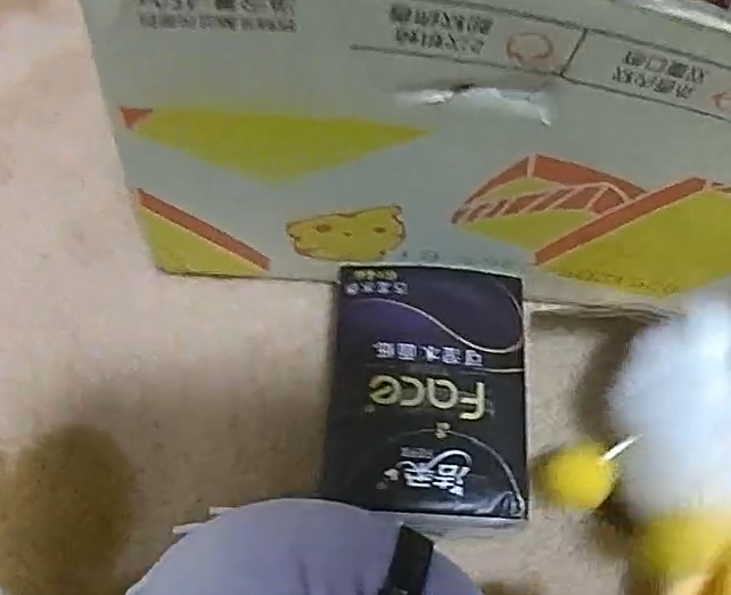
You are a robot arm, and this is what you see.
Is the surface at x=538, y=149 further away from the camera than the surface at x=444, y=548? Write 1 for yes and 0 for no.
0
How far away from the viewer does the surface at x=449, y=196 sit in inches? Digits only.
6.0
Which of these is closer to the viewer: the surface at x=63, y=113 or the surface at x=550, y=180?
surface at x=550, y=180
